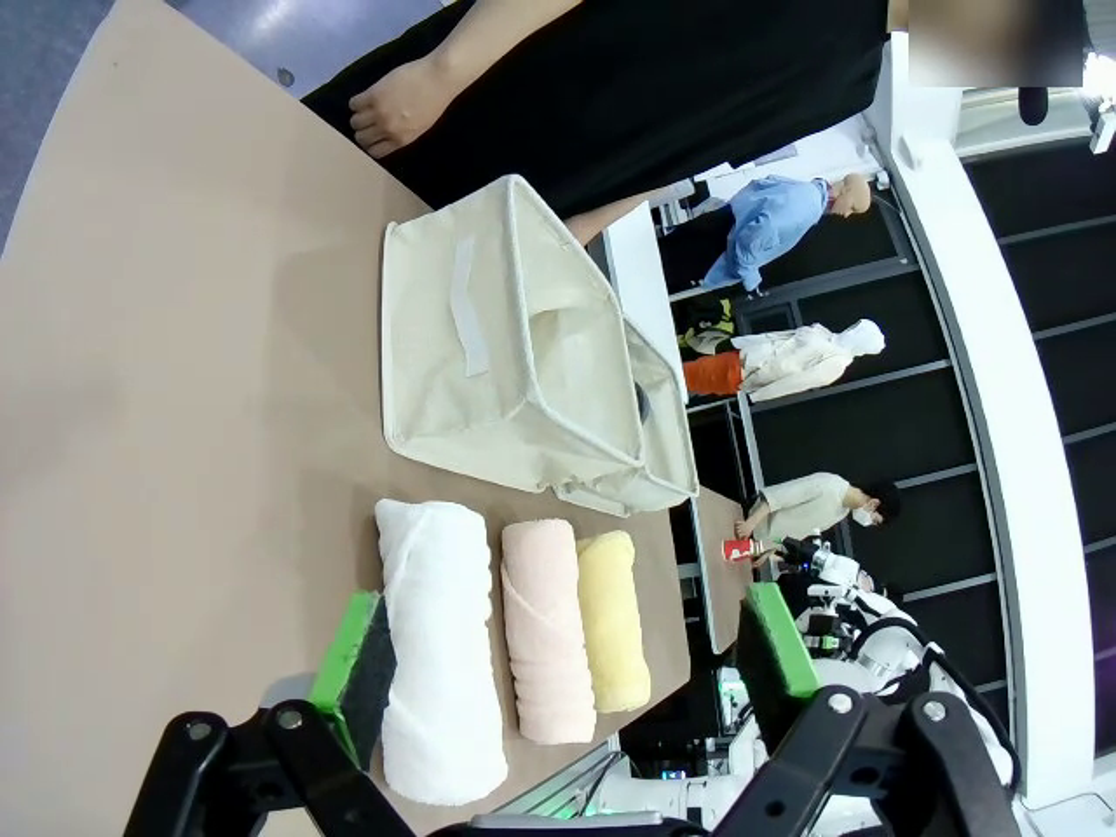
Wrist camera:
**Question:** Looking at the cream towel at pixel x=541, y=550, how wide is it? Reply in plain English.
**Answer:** The cream towel at pixel x=541, y=550 is roughly 2.7 inches across.

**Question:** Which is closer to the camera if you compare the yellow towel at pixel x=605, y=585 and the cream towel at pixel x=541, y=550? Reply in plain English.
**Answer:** For the yellow towel at pixel x=605, y=585 versus the cream towel at pixel x=541, y=550, closer to the camera is the cream towel.

